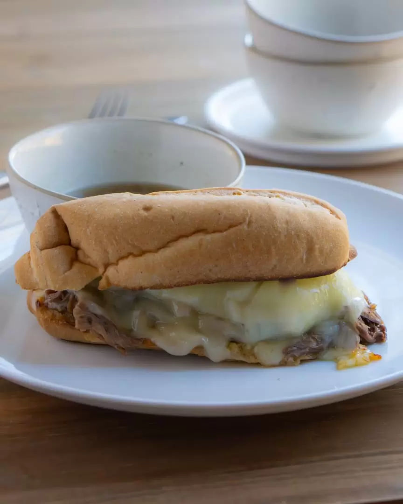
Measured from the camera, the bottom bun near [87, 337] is 44.9 cm away.
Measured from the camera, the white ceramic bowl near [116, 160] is 58.1 cm away.
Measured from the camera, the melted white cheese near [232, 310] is 44.3 cm away.
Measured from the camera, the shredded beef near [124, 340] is 44.7 cm away.
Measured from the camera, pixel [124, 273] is 43.7 cm away.
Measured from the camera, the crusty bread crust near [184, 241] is 43.4 cm away.
